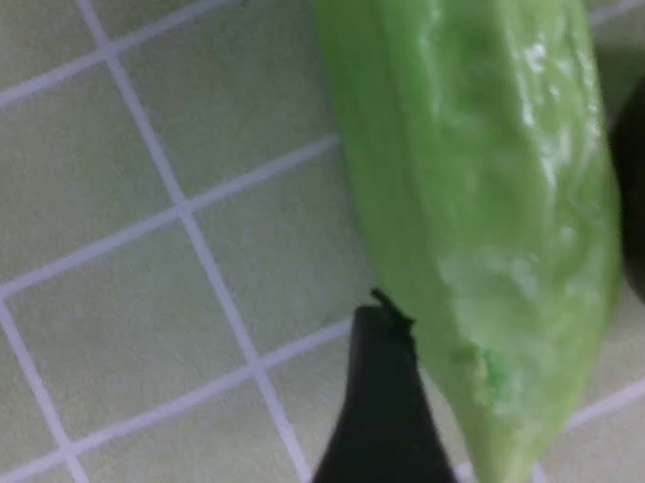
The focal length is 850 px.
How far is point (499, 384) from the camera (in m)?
0.140
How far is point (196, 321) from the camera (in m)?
0.190
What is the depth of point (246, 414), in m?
0.190
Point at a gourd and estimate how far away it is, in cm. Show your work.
Position in the image: (460, 87)
Opposite edges: (346, 166), (605, 112)
Span in pixels = sqrt((605 - 346)^2 + (166 - 112)^2) = 265 px
Actual span: about 4.6 cm
Depth = focal length * actual span / span in pixels = 850 * 4.6 / 265 = 14.8 cm
